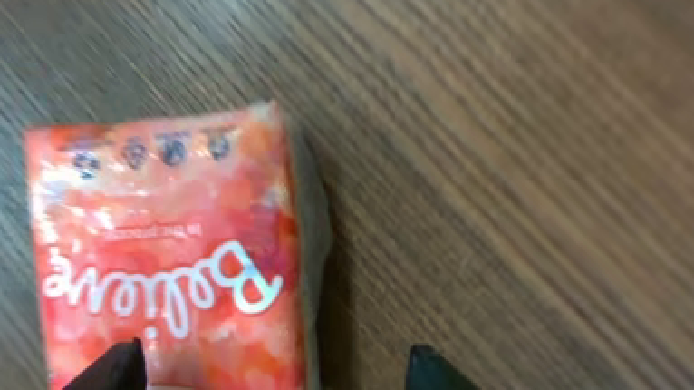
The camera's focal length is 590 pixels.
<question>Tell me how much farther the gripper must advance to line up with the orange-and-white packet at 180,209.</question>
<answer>Roughly 0.010 m ahead of the tips.</answer>
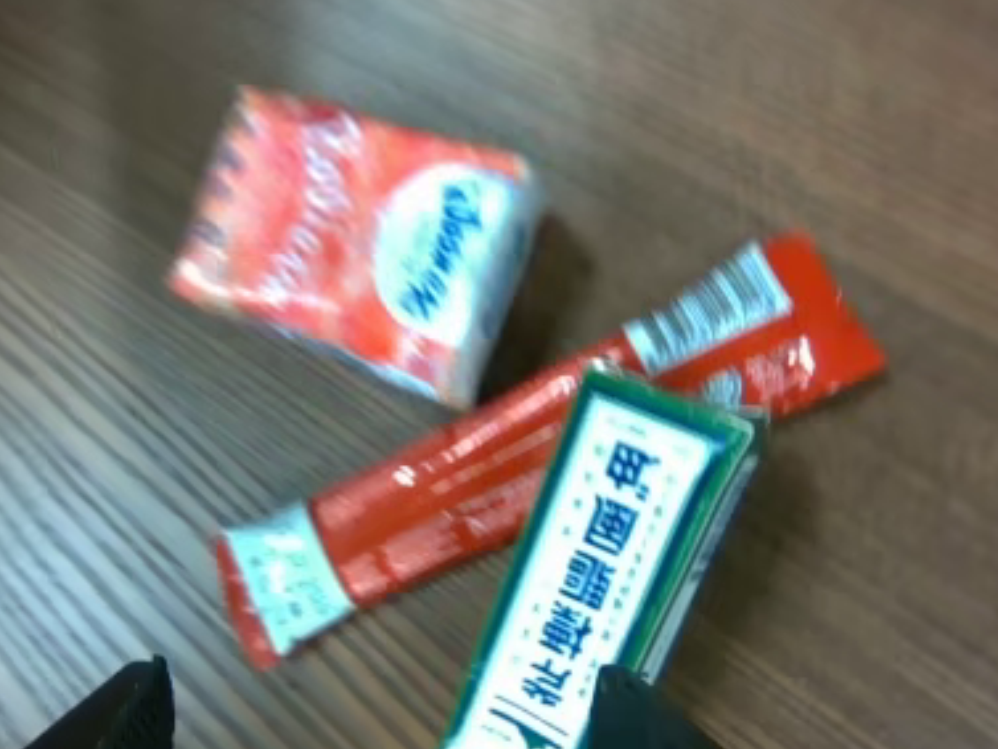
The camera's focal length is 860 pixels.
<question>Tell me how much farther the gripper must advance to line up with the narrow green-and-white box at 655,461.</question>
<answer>Roughly 0.063 m ahead of the tips.</answer>
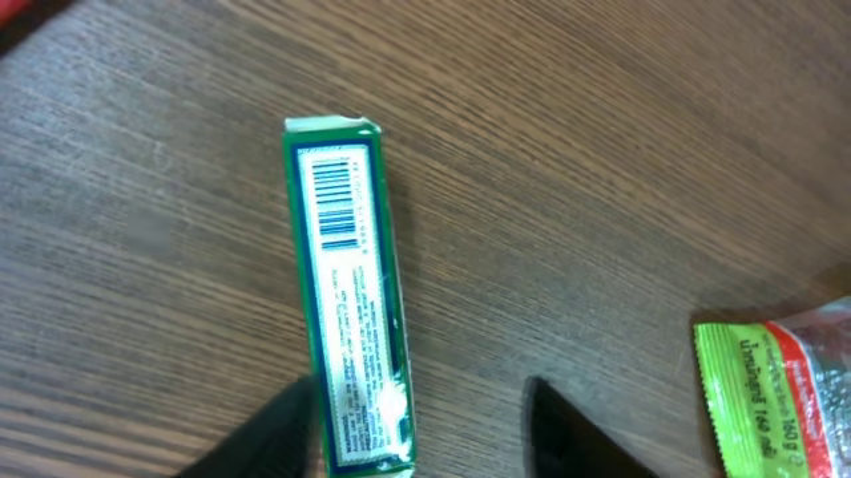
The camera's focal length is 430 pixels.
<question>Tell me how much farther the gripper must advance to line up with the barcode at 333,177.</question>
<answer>Roughly 0.034 m ahead of the tips.</answer>
